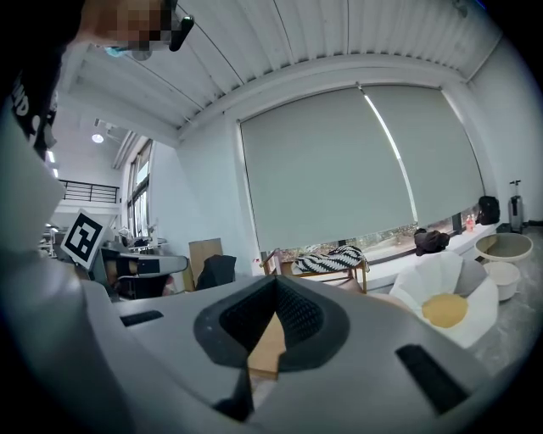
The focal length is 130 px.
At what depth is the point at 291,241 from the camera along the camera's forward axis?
1340mm

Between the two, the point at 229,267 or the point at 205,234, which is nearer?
the point at 229,267

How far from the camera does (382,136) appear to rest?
1024 millimetres

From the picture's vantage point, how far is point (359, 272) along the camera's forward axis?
1.10 meters

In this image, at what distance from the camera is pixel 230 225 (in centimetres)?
136.4

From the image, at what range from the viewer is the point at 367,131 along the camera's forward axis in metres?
1.08

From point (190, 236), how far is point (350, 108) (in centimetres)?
265.4

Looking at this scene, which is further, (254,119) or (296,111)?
(254,119)

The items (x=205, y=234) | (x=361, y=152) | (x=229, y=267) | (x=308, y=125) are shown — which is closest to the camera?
(x=229, y=267)

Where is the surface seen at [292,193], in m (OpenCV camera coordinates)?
(0.178, -0.208, 1.347)

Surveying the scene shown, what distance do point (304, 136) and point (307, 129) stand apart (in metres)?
0.11

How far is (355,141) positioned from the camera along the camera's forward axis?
1130mm

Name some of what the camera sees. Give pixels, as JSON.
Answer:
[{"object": "sofa", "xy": [445, 292]}]

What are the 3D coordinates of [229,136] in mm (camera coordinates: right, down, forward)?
(-575, -962, 1403)

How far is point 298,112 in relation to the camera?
4.371 feet

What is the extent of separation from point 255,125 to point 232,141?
1.381 feet

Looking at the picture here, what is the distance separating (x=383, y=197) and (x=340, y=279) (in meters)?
0.89

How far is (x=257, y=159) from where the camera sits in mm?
1495
